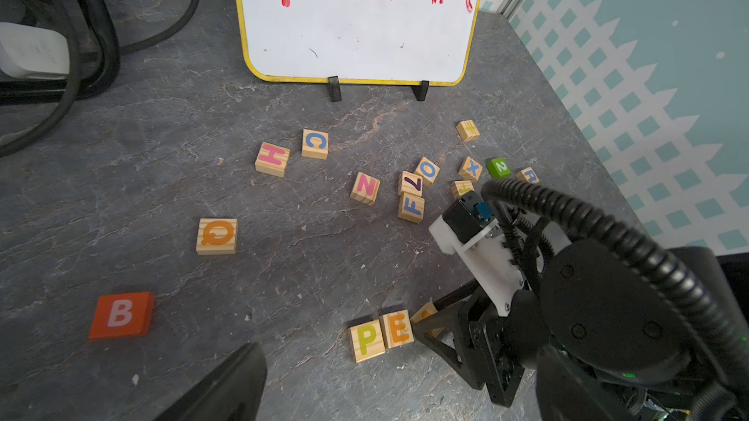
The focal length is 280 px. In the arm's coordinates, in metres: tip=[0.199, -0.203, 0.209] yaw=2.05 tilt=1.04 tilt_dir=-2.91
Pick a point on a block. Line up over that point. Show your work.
Block: at (123, 313)
Going straight down, the gripper lands at: (313, 369)
Error right in the picture ≈ -0.148 m
Error up in the picture ≈ 0.034 m
Picture right, in the arm's axes = (cos(yaw), sin(yaw)) = (cos(2.05), sin(2.05)) = (-0.461, 0.887)
Picture up, in the arm's axes = (-sin(yaw), cos(yaw)) = (-0.887, -0.461)
Move = error right × picture right + error up × picture up = -0.148 × (-0.461, 0.887) + 0.034 × (-0.887, -0.461) = (0.038, -0.147) m
Goal = tip + move = (0.199, -0.203) + (0.038, -0.147) = (0.237, -0.350) m
Length of the move = √(0.038² + (-0.147)²) = 0.152 m
Lined up before the move (within 0.02 m)? 0.152 ≥ 0.02, so no
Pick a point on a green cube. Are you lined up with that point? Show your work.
Green cube: at (498, 166)
Going straight down, the gripper lands at: (313, 369)
Error right in the picture ≈ 0.251 m
Error up in the picture ≈ 0.268 m
Picture right, in the arm's axes = (cos(yaw), sin(yaw)) = (cos(2.05), sin(2.05)) = (-0.461, 0.887)
Picture up, in the arm's axes = (-sin(yaw), cos(yaw)) = (-0.887, -0.461)
Move = error right × picture right + error up × picture up = 0.251 × (-0.461, 0.887) + 0.268 × (-0.887, -0.461) = (-0.353, 0.099) m
Goal = tip + move = (0.199, -0.203) + (-0.353, 0.099) = (-0.154, -0.104) m
Length of the move = √((-0.353)² + 0.099²) = 0.367 m
Lined up (within 0.02 m)? 0.367 ≥ 0.02, so no
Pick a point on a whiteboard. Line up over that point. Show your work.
Whiteboard: at (323, 31)
Going straight down, the gripper lands at: (313, 369)
Error right in the picture ≈ -0.047 m, ignoring height (the point only appears right of the landing spot because of the viewpoint)
Error up in the picture ≈ 0.343 m
Picture right, in the arm's axes = (cos(yaw), sin(yaw)) = (cos(2.05), sin(2.05)) = (-0.461, 0.887)
Picture up, in the arm's axes = (-sin(yaw), cos(yaw)) = (-0.887, -0.461)
Move = error right × picture right + error up × picture up = -0.047 × (-0.461, 0.887) + 0.343 × (-0.887, -0.461) = (-0.283, -0.200) m
Goal = tip + move = (0.199, -0.203) + (-0.283, -0.200) = (-0.084, -0.403) m
Length of the move = √((-0.283)² + (-0.200)²) = 0.347 m
Lined up before the move (within 0.02 m)? 0.347 ≥ 0.02, so no
